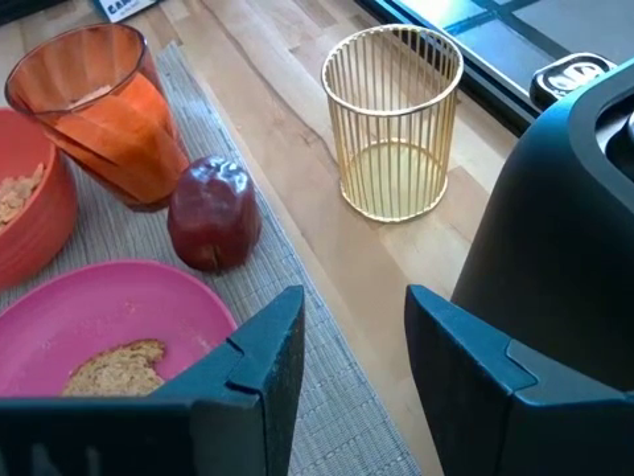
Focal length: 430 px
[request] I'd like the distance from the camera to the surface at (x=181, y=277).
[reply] Approximately 285 mm.
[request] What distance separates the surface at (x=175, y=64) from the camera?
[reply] It's about 452 mm away.
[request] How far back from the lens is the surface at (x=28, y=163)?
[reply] Its depth is about 361 mm.
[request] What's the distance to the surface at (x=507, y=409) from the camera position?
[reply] The surface at (x=507, y=409) sits about 61 mm away.
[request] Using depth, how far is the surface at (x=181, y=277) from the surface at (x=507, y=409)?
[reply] Roughly 253 mm in a straight line.
